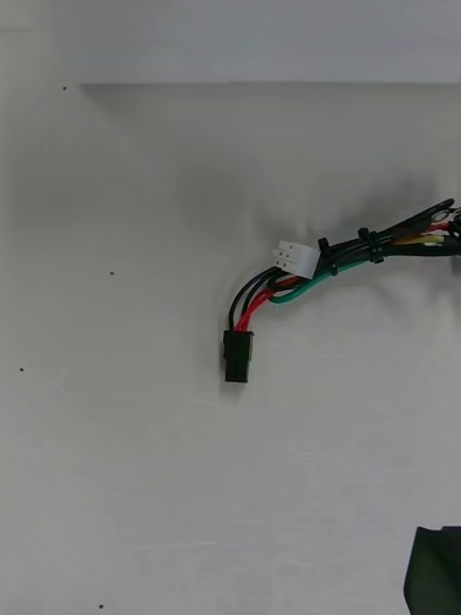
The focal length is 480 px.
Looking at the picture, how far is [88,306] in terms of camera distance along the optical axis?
0.25 metres

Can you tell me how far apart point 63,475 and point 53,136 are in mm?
183

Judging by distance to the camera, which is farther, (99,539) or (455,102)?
(455,102)

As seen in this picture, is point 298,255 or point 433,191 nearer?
point 298,255

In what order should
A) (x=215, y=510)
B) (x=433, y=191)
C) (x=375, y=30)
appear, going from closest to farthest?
1. (x=375, y=30)
2. (x=215, y=510)
3. (x=433, y=191)

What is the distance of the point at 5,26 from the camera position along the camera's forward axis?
0.889 ft

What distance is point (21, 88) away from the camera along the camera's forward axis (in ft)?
0.87

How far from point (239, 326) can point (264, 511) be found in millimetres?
92

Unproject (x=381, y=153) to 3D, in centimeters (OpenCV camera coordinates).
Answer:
(8.2, -8.3, 26.5)

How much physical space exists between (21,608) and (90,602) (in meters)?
0.03

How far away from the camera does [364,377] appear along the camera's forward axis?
249mm

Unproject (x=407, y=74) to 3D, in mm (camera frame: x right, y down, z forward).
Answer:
(93, -123, 256)

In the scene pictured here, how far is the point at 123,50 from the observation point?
230 mm

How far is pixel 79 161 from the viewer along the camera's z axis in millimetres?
261

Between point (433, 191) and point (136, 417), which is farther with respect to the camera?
point (433, 191)

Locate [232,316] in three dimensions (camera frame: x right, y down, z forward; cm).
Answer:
(0.1, 0.5, 24.9)

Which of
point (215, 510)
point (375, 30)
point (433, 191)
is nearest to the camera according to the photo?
point (375, 30)

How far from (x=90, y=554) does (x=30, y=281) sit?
0.14 meters

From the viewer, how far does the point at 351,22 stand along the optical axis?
21.1 cm

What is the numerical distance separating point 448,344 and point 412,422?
4.4 centimetres

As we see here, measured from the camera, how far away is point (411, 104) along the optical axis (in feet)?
0.89

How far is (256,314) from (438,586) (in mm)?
170

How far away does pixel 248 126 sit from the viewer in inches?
10.48
